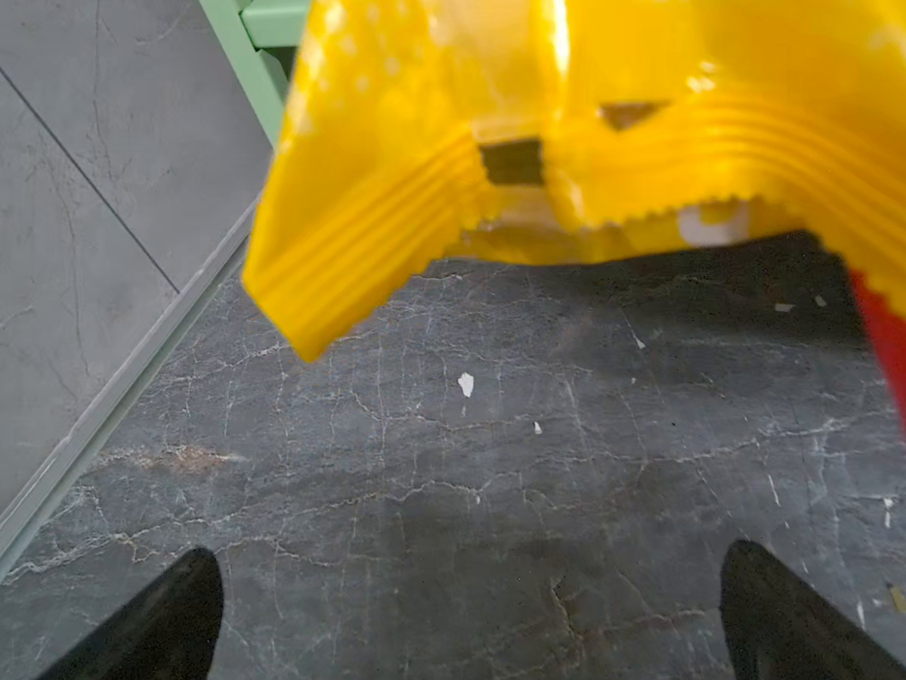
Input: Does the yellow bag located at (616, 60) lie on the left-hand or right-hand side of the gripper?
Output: right
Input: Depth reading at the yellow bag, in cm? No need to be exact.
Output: 5 cm
